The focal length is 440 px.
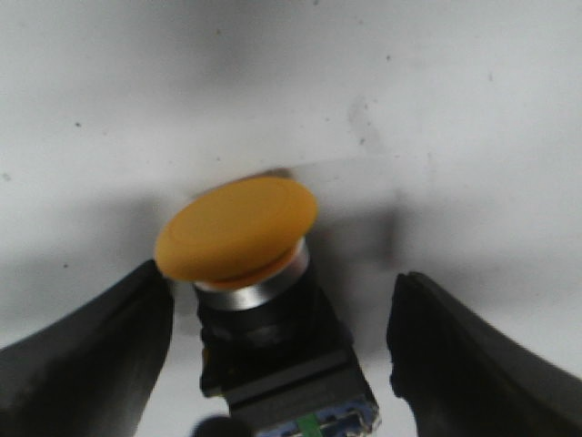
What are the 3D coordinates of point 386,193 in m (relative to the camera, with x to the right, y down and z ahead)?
(0.026, -0.001, 0.123)

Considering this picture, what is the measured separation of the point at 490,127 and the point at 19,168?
0.394 ft

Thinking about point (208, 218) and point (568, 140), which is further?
point (568, 140)

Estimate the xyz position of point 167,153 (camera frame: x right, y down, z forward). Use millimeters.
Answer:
(-31, -11, 112)

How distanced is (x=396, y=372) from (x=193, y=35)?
0.318 ft

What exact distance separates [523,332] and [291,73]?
0.110 metres

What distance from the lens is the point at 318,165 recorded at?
118mm

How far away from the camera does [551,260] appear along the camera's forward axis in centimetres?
13.6

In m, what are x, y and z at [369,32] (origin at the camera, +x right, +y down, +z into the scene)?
(0.019, -0.041, 0.110)

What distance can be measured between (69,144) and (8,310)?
4.8 cm

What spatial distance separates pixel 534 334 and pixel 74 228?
141 millimetres

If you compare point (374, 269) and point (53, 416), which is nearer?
point (53, 416)

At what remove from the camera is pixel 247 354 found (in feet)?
0.337

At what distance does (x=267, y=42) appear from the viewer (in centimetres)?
10.8

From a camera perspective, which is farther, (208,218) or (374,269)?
(374,269)

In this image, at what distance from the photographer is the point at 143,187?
0.113 meters

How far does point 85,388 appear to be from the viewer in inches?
3.01

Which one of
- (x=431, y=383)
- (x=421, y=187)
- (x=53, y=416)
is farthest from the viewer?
(x=421, y=187)

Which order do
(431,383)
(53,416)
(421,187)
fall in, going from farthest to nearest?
(421,187) > (431,383) > (53,416)

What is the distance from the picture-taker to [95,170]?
0.362 feet

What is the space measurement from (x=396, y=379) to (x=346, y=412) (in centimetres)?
1.6

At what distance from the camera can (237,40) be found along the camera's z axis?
4.19 inches

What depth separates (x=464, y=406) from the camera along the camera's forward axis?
0.275 ft
